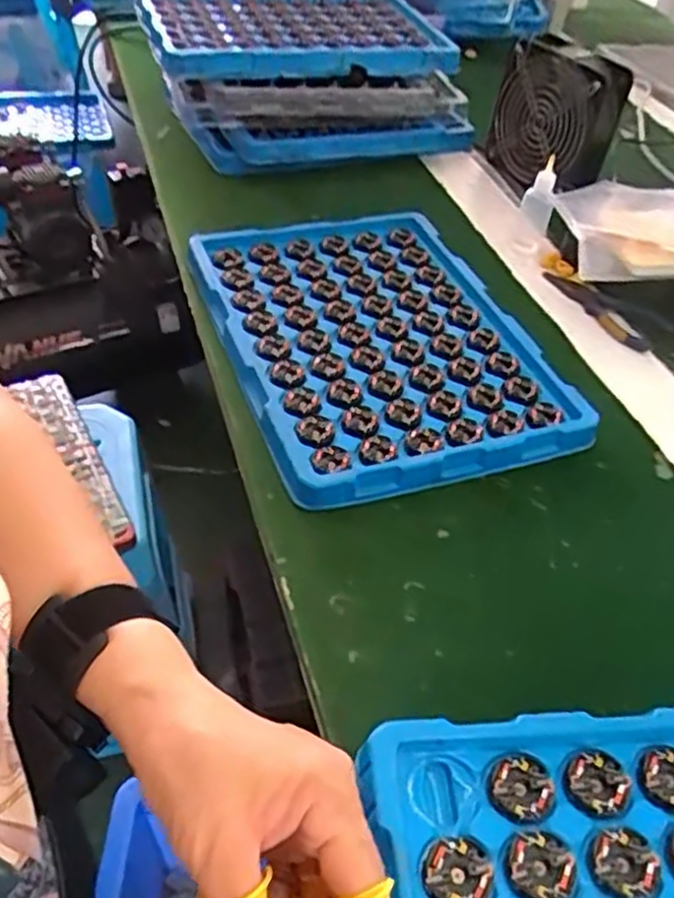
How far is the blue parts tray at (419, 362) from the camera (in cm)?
67.4
